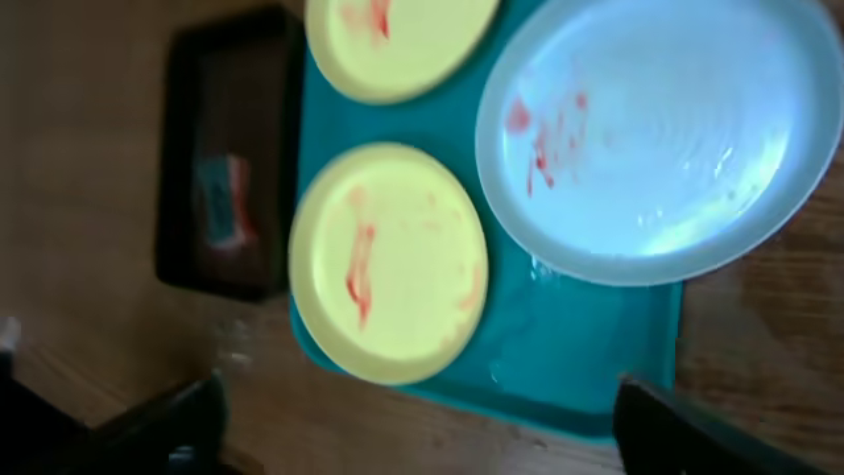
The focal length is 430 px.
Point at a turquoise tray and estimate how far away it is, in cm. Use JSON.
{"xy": [570, 331], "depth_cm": 28.3}
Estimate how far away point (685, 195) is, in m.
0.244
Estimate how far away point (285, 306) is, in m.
0.415
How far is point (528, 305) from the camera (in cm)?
29.7
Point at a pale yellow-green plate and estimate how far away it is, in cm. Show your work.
Position in the image: (388, 246)
Edge pixels: (388, 144), (388, 383)
Span in pixels = 383 - 144 = 239 px
Real span: about 19.0 cm
Distance = focal length * real span / span in pixels = 430 * 19.0 / 239 = 34.2 cm
